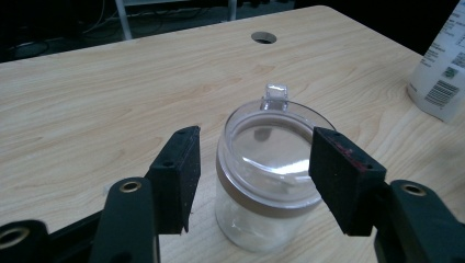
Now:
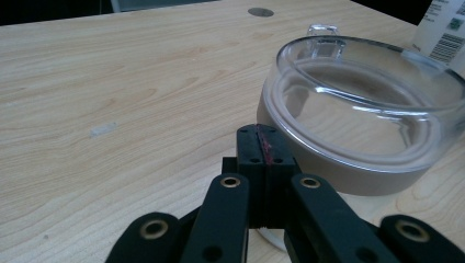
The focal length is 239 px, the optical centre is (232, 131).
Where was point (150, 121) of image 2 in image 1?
hidden
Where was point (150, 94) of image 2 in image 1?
[157, 144]
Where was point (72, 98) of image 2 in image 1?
[85, 149]
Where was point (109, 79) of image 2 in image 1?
[118, 126]
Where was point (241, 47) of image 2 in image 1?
[244, 84]
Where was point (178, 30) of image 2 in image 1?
[182, 62]
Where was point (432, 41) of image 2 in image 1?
[428, 85]
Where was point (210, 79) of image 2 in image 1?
[212, 125]
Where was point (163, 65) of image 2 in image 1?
[169, 108]
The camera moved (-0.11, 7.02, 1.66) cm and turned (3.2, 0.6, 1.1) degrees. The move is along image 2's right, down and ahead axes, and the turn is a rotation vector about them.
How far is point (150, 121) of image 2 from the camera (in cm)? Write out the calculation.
Match in image 1: hidden, so can't triangulate
Depth ≈ 22.3 cm
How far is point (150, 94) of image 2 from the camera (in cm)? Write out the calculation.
Match in image 1: (157, 144)
Lens distortion: small
Without the rotation = (157, 144) rotated by (-3.2, -0.6, -1.1) degrees = (154, 159)
Parallax in y = 159 - 94 = 65 px
Pixels from centre = 159 - 131 = 28 px
Depth = (focal length * move down - pixels from centre * move ahead) / parallax = (239 * 7.02 - 28 * 1.66) / 65 = (1677.78 - 46.48) / 65 = 1631.3 / 65 = 25.1 cm
